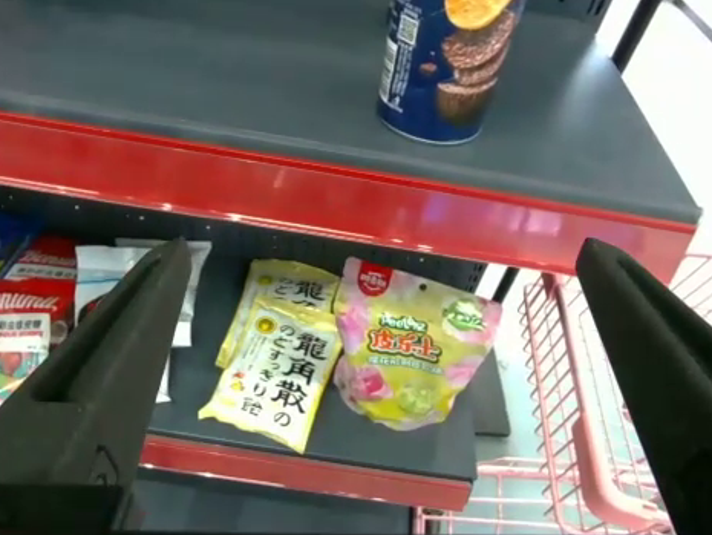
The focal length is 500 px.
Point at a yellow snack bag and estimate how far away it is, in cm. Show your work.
Location: (274, 379)
Edges: (252, 431), (295, 305)
Size in the image = √((295 - 252)² + (431 - 305)²) = 133 px
Real size ≈ 17.5 cm
Depth = focal length · real size / size in the image = 500 · 17.5 / 133 = 65.8 cm
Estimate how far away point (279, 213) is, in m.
0.281
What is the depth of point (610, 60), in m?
0.415
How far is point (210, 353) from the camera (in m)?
0.651
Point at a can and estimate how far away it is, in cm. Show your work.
Location: (447, 42)
Edges: (385, 57), (498, 73)
Size in the image = √((498 - 385)² + (73 - 57)²) = 114 px
Real size ≈ 6.1 cm
Depth = focal length · real size / size in the image = 500 · 6.1 / 114 = 26.8 cm
